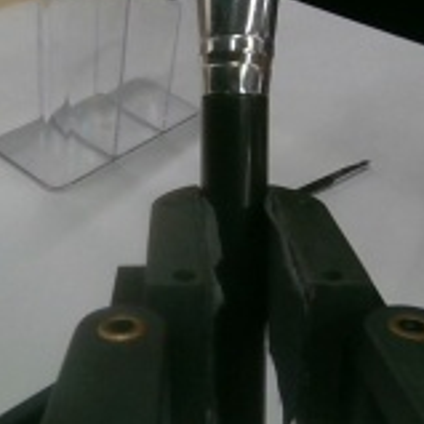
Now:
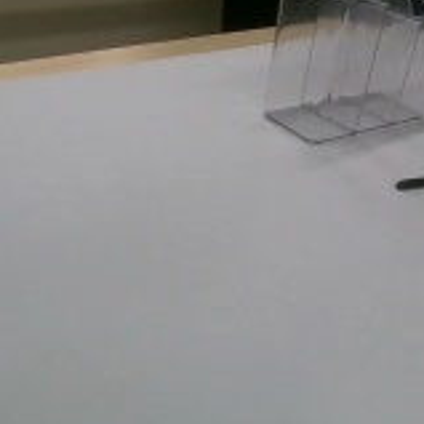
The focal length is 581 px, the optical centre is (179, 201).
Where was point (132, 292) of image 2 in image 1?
out of view
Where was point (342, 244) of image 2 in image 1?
hidden
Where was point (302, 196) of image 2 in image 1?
[37, 305]
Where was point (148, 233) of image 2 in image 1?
out of view
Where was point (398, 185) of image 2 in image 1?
hidden
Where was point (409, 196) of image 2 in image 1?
hidden
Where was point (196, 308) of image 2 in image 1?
out of view
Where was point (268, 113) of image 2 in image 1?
out of view
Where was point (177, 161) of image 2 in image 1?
out of view
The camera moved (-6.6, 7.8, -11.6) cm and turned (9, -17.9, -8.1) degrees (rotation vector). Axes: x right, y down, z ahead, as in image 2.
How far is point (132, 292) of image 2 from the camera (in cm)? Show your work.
Same point in image 1: out of view, so can't triangulate
Estimated depth ≈ 26.3 cm
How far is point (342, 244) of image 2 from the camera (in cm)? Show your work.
Same point in image 1: hidden, so can't triangulate
Estimated depth ≈ 30.7 cm
